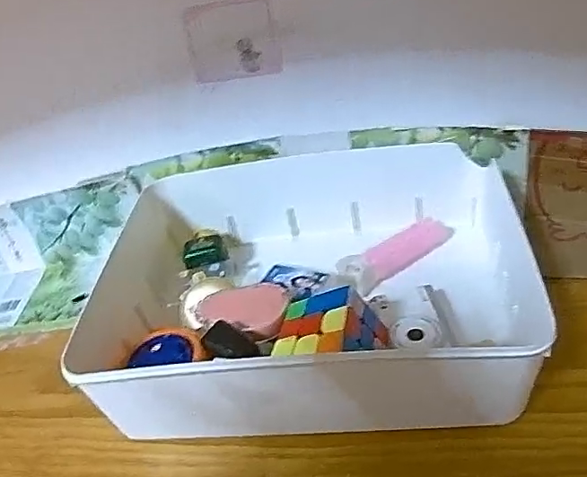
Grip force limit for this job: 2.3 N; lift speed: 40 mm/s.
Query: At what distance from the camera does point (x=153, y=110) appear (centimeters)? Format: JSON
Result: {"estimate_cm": 48.9}
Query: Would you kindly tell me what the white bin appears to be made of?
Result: It appears to be made of plastic.
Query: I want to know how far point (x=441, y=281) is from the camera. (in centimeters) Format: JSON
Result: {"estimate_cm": 45.3}
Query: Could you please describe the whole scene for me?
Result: A white open-topped bin sits on a wooden surface and holds a mix of small items, including a colourful puzzle cube, a long pink object, a rounded pink item and a small white device with a round dark lens-like spot. Behind it are panels printed with green leaves and a pale wall with a faint pinkish square mark.
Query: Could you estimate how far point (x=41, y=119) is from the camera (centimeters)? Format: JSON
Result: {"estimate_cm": 49.8}
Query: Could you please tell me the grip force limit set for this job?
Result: The grip force limit is 2.3 N.
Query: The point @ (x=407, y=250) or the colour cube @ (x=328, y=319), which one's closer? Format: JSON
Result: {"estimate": "colour cube"}
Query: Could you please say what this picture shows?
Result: It shows a white bin of assorted small objects resting on a wooden surface.
